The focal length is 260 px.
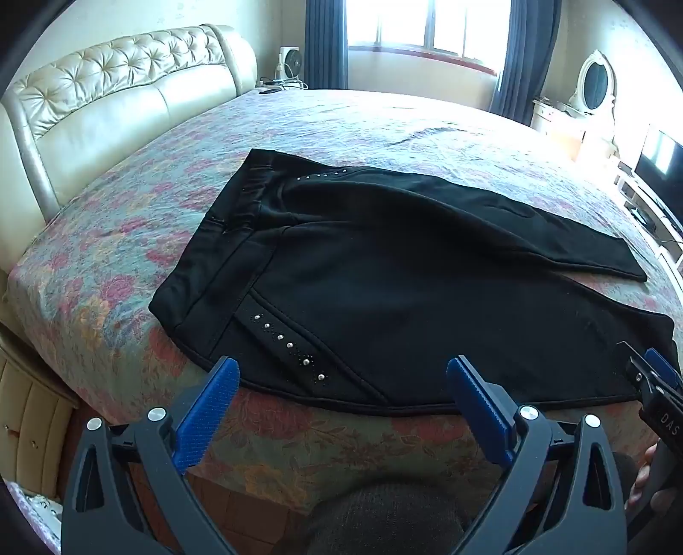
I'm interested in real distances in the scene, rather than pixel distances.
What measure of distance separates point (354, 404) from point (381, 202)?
226mm

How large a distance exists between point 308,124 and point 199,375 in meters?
0.720

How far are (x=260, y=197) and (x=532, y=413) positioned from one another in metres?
0.344

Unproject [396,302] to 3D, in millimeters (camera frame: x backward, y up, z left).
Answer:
(-230, -13, -48)

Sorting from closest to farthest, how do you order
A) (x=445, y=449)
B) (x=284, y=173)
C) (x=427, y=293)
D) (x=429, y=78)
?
(x=445, y=449) < (x=427, y=293) < (x=284, y=173) < (x=429, y=78)

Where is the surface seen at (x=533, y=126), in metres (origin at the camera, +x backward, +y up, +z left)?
(-2.063, 1.913, -2.287)

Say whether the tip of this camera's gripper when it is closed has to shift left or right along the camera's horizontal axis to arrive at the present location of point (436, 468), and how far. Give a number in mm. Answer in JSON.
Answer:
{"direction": "right", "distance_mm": 74}

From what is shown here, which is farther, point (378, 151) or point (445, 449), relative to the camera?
point (378, 151)

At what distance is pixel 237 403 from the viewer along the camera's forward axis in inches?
7.18

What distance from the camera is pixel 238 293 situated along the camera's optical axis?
234 millimetres

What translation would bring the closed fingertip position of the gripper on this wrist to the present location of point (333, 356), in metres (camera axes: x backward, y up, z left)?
(-0.067, -0.019, 0.006)

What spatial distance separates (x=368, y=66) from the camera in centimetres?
227.0

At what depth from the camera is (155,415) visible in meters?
0.060

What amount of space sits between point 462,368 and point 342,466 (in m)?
0.137

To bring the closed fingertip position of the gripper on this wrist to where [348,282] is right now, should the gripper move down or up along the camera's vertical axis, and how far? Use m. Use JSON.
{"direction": "up", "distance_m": 0.039}

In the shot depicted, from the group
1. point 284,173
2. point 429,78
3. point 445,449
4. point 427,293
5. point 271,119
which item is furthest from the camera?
point 429,78

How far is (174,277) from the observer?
0.789 ft

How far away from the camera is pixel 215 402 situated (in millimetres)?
83

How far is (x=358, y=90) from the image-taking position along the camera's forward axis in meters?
2.485

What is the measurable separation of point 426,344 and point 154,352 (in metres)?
0.247

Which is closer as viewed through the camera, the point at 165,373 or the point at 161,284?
the point at 165,373

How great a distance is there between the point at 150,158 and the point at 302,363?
2.660 ft

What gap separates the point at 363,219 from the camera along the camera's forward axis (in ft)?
0.973

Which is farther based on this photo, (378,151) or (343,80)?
(343,80)

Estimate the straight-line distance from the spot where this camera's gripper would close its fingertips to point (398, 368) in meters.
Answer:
0.083

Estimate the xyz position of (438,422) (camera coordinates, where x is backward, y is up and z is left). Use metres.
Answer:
(-0.174, -0.103, -0.074)

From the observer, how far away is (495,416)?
6.7 centimetres
